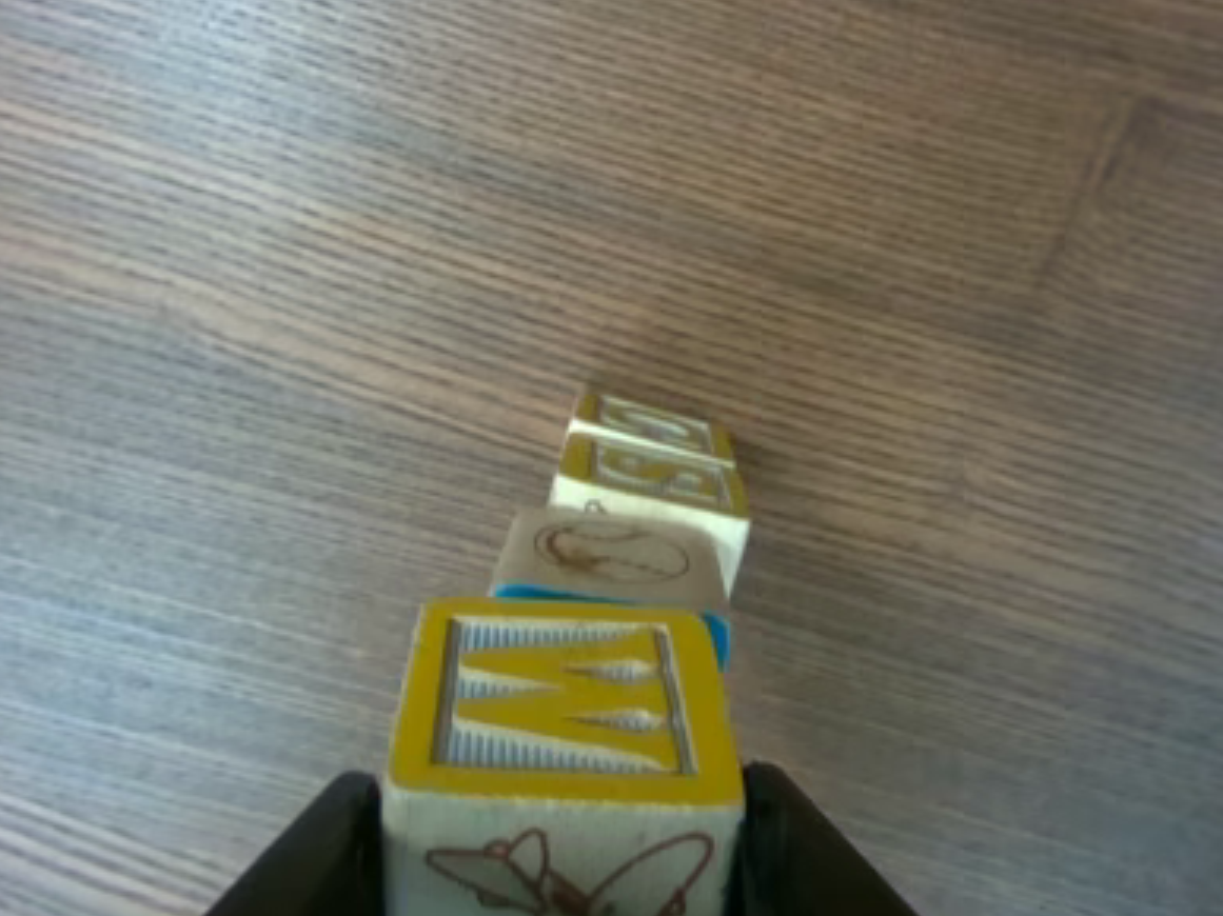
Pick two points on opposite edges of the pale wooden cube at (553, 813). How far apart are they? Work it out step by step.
Real span ≈ 2.9 cm
Edges: (383, 813), (741, 813)
Span in the image = 741 - 383 = 358 px
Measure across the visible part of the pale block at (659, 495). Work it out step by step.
Real span ≈ 3.2 cm
Edges: (563, 448), (744, 537)
Span in the image = sqrt((744 - 563)^2 + (537 - 448)^2) = 202 px
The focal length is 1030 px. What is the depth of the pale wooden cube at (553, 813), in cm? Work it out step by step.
Depth = focal length * real span / span in the image = 1030 * 2.9 / 358 = 8.3 cm
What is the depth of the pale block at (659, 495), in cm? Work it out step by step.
Depth = focal length * real span / span in the image = 1030 * 3.2 / 202 = 16.3 cm
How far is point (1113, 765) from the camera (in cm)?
21.9
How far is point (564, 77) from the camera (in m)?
0.192
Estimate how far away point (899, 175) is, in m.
0.191
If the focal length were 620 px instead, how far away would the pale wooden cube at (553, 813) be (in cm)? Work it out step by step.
Depth = focal length * real span / span in the image = 620 * 2.9 / 358 = 5.0 cm
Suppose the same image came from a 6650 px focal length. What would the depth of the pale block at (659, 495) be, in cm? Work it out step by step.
Depth = focal length * real span / span in the image = 6650 * 3.2 / 202 = 105.3 cm
